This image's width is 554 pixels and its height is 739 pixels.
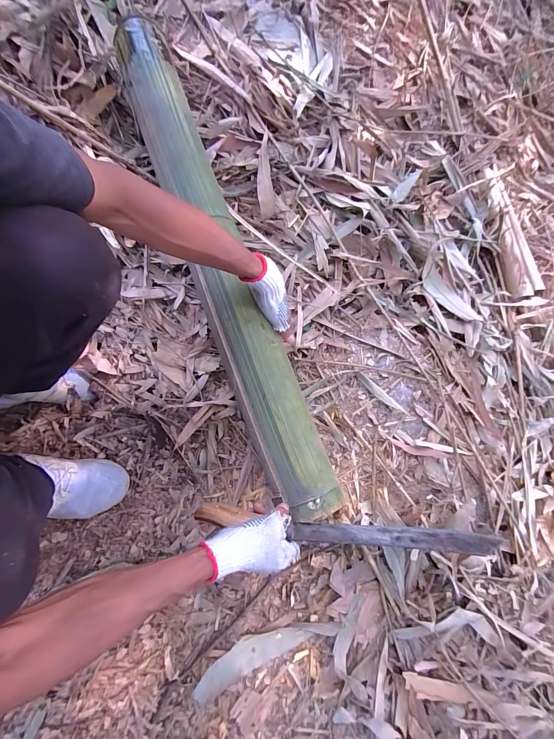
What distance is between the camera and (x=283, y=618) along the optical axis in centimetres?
56.8

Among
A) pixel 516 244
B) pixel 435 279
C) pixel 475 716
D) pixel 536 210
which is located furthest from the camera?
pixel 536 210

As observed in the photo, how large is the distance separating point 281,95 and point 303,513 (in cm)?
93.8

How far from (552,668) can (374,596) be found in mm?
290

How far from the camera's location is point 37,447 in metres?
0.559

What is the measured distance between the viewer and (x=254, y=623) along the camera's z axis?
55.7 cm

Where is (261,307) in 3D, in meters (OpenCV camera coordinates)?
(-0.025, -0.104, 0.532)

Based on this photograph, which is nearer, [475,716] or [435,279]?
[475,716]

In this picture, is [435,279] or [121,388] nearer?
[121,388]

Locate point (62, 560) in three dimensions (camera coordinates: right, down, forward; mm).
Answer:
(-355, 316, 527)

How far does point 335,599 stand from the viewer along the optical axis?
58.6 cm

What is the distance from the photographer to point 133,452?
23.16 inches

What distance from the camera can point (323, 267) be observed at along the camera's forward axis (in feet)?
2.288

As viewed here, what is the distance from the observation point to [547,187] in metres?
1.046

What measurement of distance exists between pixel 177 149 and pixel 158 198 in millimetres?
301

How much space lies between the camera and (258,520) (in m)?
0.449

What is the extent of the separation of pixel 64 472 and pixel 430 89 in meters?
1.380

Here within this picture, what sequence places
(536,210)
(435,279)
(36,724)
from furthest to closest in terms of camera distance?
(536,210)
(435,279)
(36,724)

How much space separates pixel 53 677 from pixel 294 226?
79.0 cm

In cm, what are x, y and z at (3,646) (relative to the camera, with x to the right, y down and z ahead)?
(-24.1, 24.4, 28.1)

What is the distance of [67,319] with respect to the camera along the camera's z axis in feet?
0.927

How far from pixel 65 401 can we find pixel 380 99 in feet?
3.533

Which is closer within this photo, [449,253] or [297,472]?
[297,472]
